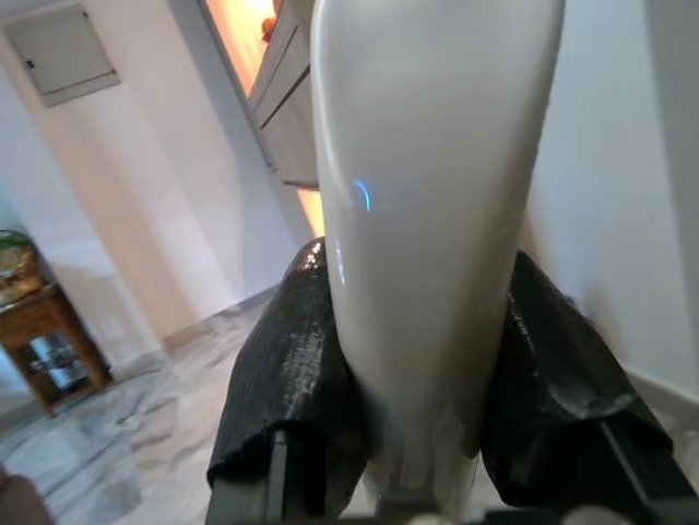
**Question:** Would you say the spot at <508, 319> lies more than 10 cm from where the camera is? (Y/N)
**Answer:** N

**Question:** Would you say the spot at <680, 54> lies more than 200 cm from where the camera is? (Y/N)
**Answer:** N

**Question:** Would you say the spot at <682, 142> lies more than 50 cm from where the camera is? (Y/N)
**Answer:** Y

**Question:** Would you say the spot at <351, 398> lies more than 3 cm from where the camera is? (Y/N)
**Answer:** Y

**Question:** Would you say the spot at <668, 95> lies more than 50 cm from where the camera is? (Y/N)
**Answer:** Y

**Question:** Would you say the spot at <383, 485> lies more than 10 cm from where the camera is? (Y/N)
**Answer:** N

